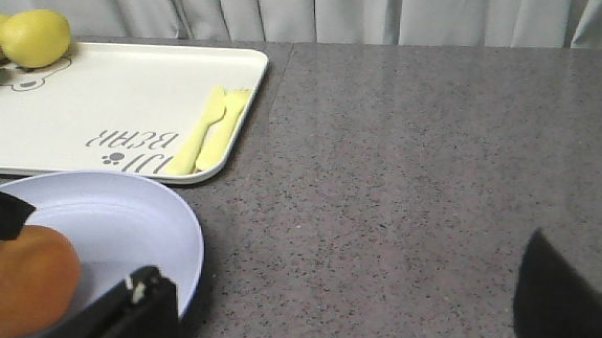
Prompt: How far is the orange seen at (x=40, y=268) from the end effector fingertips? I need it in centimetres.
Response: around 26.5cm

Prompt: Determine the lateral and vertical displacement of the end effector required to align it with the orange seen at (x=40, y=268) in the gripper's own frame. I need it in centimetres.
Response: left by 17.8cm, down by 10.0cm

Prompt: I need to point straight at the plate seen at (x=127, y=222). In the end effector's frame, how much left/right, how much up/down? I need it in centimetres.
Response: left by 16.6cm, down by 12.0cm

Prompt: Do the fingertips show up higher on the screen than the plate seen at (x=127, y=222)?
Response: no

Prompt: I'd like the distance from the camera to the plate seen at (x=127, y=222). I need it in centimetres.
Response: around 40.8cm

